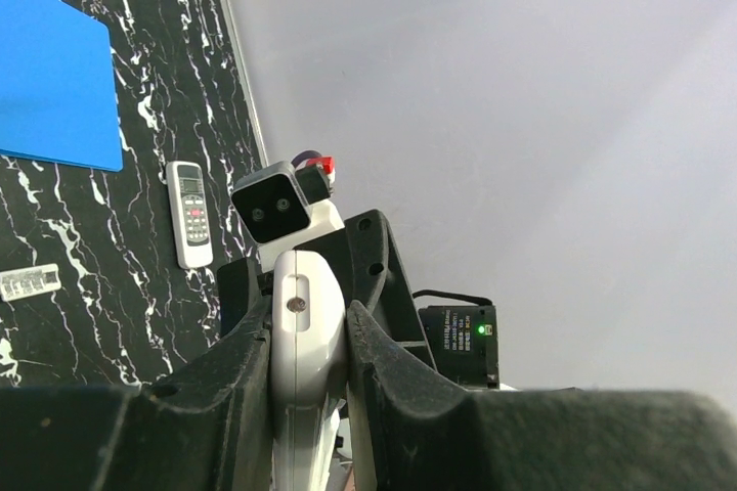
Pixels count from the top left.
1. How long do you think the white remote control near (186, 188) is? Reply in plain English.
Roughly 13.3 cm at its longest.
